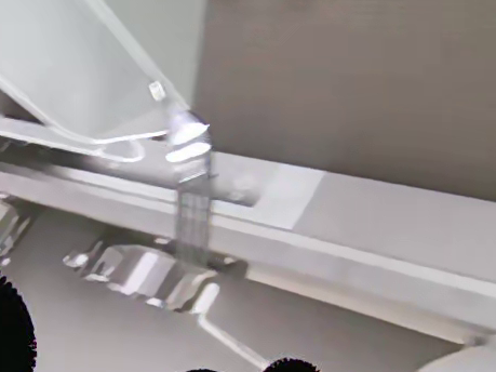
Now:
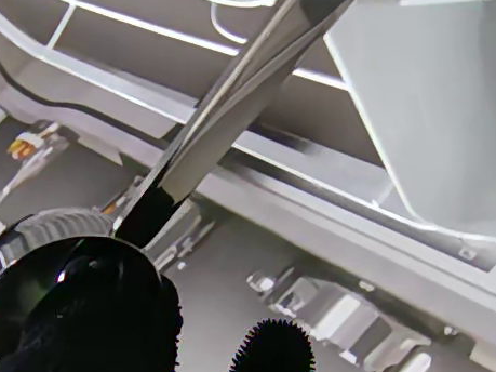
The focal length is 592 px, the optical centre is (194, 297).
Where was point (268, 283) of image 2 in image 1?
[82, 259]
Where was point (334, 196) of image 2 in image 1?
[126, 172]
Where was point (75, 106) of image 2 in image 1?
out of view
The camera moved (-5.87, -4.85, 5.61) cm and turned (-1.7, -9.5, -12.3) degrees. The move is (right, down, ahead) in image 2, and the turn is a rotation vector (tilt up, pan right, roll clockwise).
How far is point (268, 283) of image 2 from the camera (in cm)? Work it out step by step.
Match in image 1: (82, 259)
Lens distortion: small
With the camera's turn undone = (82, 259) rotated by (1.7, 9.5, 12.3) degrees = (193, 230)
Parallax in x = 193 − 268 = -75 px
Pixels from centre = 193 − 194 = -1 px
Depth = (focal length × move right − pixels from centre × move ahead) / parallax = (592 × (-5.87) − (-1) × 5.61) / (-75) = (-3475.04 − (-5.61)) / (-75) = -3469.43 / (-75) = 46.3 cm
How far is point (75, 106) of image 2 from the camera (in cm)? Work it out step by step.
Match in image 1: out of view, so can't triangulate
Estimated depth ≈ 76.3 cm
